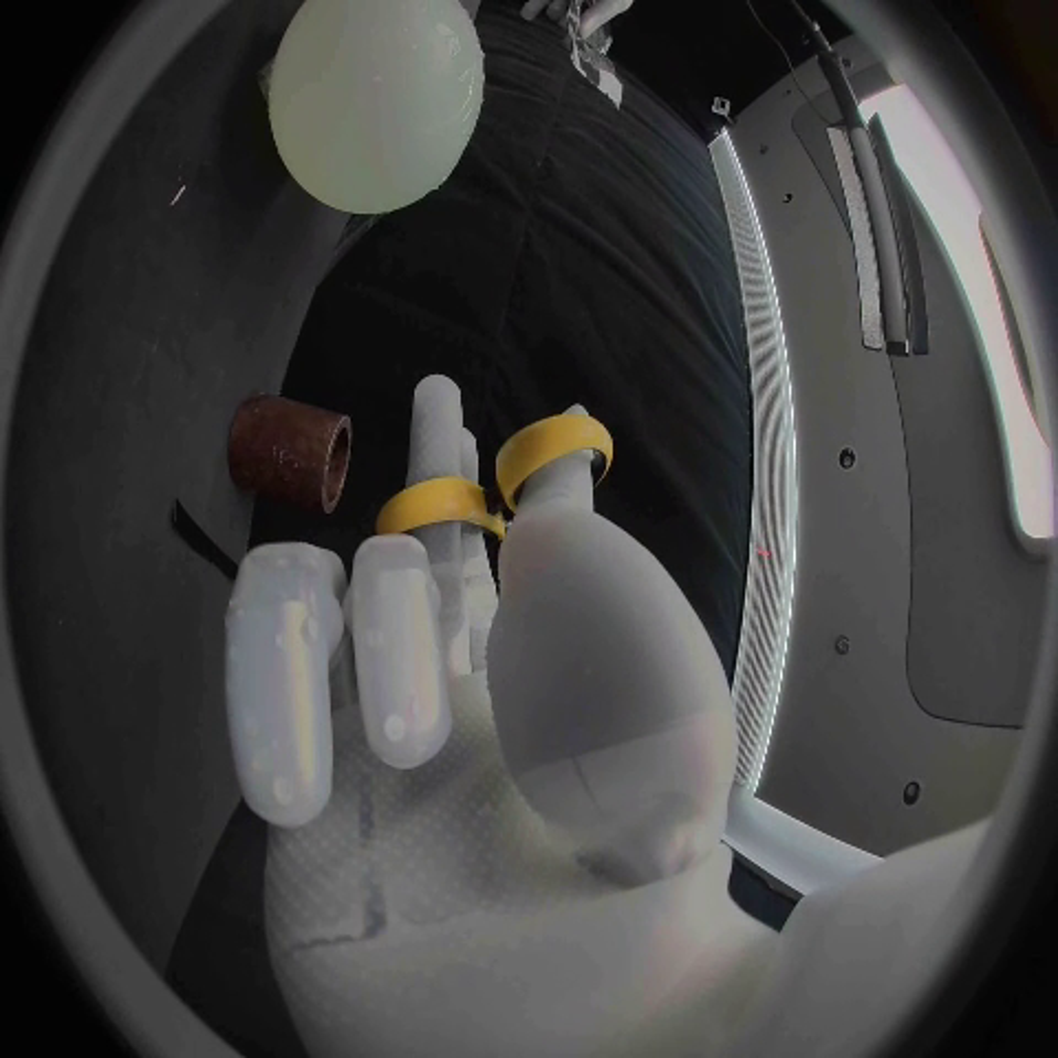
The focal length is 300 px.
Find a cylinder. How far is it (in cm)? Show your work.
Position in the image: (281, 450)
Endpoints: (276, 498), (301, 404)
Size in the image = √((301 − 276)² + (498 − 404)²) = 97 px
Real size ≈ 7.6 cm
Distance from the camera = focal length × real size ÷ size in the image = 300 × 7.6 ÷ 97 = 23.5 cm
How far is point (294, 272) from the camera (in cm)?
22.5
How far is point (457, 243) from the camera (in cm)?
63.6
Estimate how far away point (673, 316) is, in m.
0.987
